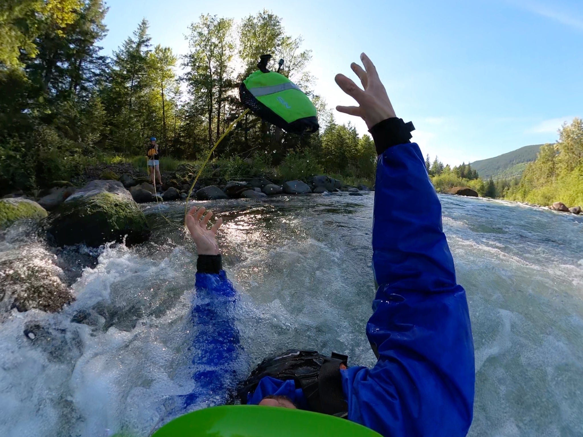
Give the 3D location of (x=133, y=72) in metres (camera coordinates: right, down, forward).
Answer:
(-12.54, -11.62, 26.56)

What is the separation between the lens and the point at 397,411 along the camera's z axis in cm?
91

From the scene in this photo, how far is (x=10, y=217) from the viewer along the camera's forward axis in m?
4.84

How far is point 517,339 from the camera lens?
227 cm

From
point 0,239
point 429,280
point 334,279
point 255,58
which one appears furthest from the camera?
point 255,58

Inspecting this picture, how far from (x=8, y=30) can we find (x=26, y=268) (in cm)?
948

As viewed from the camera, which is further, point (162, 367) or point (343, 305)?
point (343, 305)

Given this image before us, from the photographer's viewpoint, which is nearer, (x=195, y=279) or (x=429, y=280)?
(x=429, y=280)

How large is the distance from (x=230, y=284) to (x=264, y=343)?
49 centimetres

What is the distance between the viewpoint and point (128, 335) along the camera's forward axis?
2.20 metres

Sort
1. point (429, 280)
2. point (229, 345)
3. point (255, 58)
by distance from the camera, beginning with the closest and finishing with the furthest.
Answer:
point (429, 280) → point (229, 345) → point (255, 58)

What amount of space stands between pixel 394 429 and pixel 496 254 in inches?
153

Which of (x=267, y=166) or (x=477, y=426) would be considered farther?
(x=267, y=166)

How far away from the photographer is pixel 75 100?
1966 cm

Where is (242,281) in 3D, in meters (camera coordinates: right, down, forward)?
(-0.48, 0.62, 3.28)

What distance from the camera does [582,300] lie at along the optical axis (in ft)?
9.17

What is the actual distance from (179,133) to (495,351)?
29076 mm

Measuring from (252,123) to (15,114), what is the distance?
16282 mm

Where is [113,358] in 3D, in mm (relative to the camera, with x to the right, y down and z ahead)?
(-1028, 811, 1935)

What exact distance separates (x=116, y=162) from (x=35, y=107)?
5.14 meters

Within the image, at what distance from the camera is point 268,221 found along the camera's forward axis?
21.7 ft

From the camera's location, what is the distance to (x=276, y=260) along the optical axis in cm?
387

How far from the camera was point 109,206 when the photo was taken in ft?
15.8
